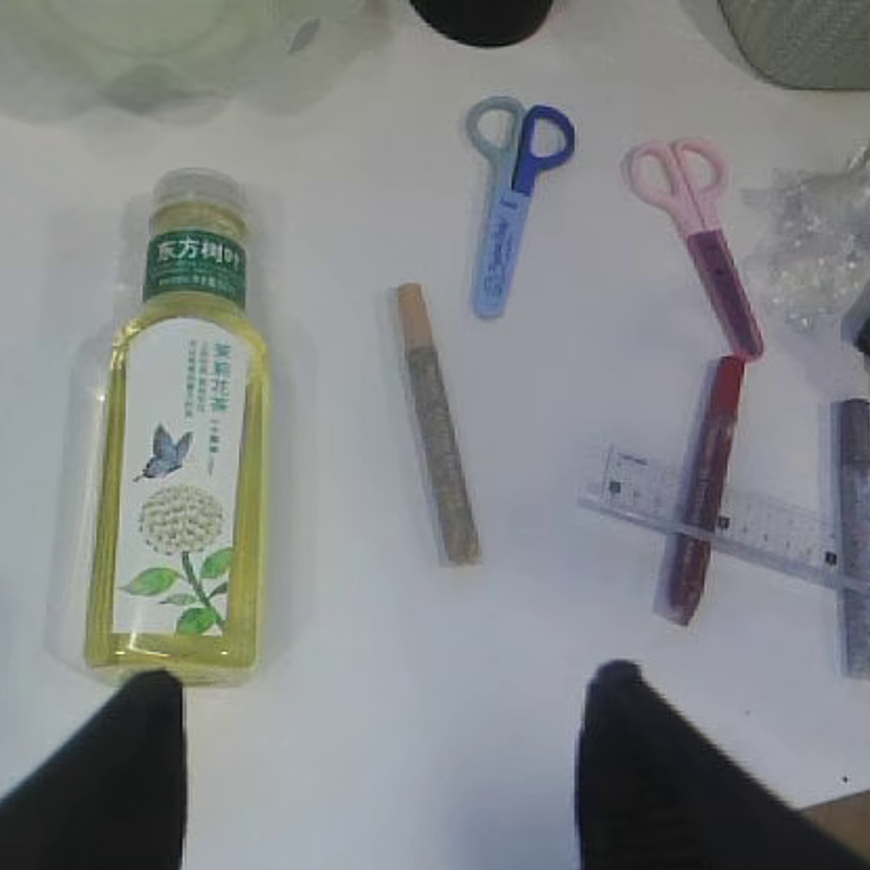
1. The bottle at (181, 529), left of the hand or right of it?
A) right
B) left
B
2. Left or right of the claw is the scissors at (516, 166)?
A) left
B) right
B
3. how much further forward from the gripper tips to the scissors at (516, 166)
A) 41.5 cm
B) 64.8 cm
C) 26.6 cm
D) 101.2 cm
A
4. Along the viewing direction, how far away is the bottle at (181, 529)?
A) 3.4 cm
B) 35.3 cm
C) 7.5 cm
D) 16.2 cm
B
